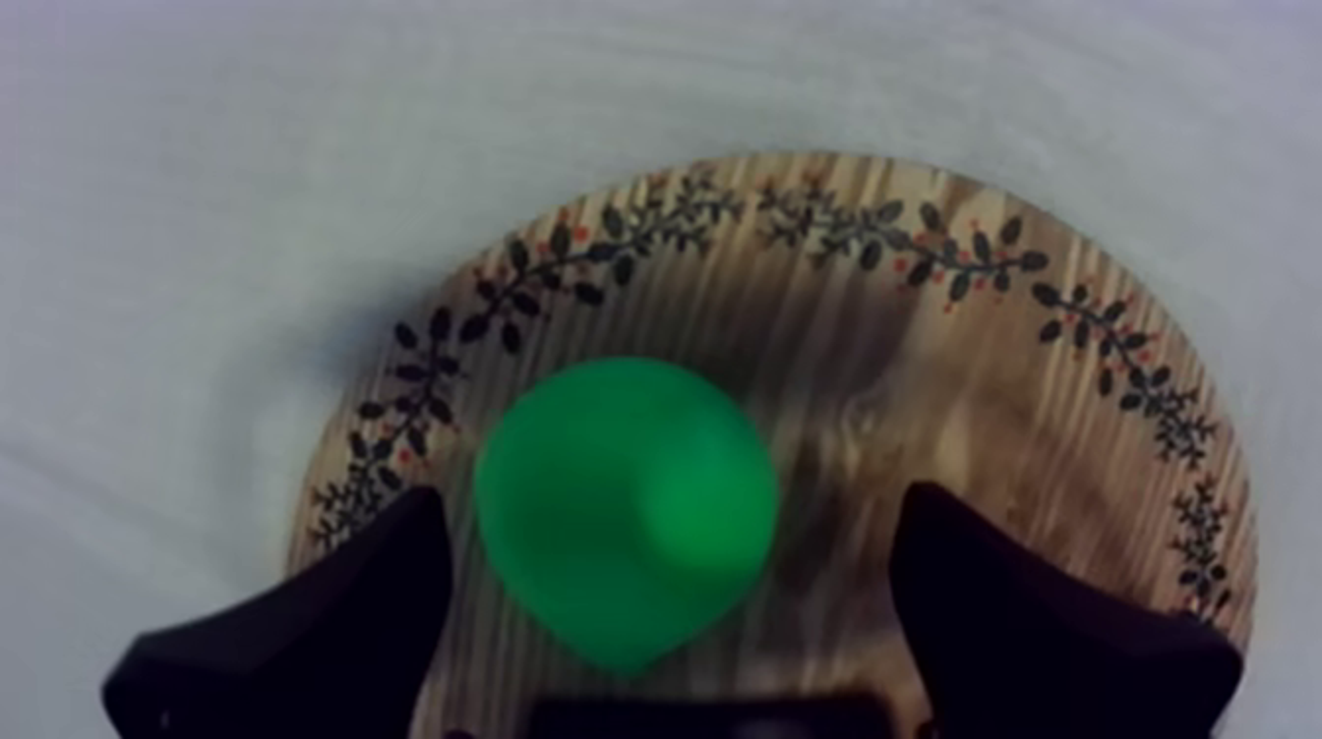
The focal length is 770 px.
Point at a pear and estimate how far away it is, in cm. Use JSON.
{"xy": [624, 506], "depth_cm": 16.0}
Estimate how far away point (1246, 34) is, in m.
0.192
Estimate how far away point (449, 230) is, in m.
0.216
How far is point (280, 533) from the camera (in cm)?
22.3
